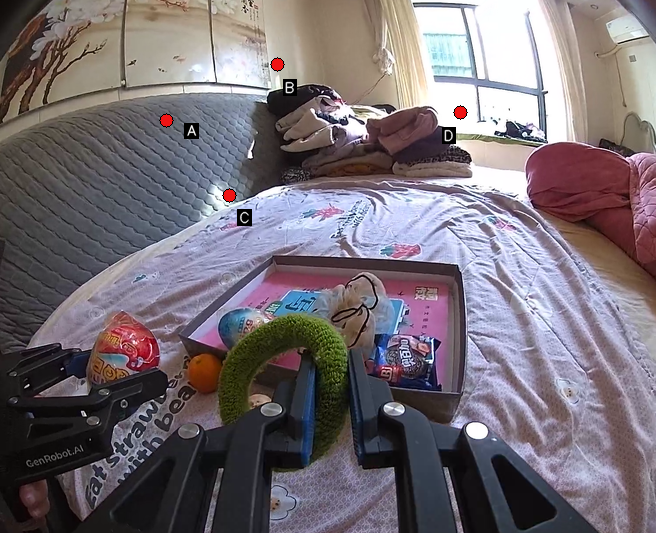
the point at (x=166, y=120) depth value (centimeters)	79.7
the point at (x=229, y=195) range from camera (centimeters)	111.5
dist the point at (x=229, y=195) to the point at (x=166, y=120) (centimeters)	45.2
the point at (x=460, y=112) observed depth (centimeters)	265.1
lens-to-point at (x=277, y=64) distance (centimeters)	172.1
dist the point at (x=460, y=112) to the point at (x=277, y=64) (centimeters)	224.5
